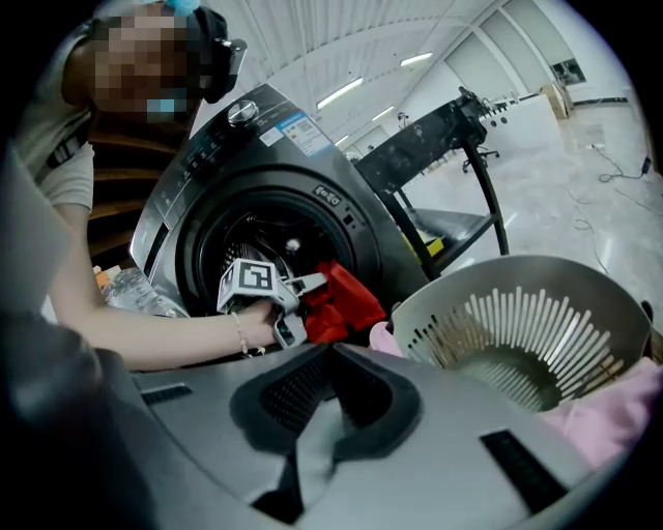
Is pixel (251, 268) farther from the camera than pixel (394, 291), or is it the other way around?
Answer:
pixel (394, 291)
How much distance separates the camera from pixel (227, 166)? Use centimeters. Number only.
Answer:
24.0
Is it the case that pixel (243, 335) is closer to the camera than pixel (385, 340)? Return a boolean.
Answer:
true
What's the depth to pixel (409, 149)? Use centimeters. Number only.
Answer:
39.6
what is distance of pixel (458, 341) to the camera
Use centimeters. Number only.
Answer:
26.5
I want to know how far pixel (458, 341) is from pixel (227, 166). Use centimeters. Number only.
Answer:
59.8
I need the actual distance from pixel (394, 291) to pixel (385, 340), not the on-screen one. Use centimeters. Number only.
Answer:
16.3
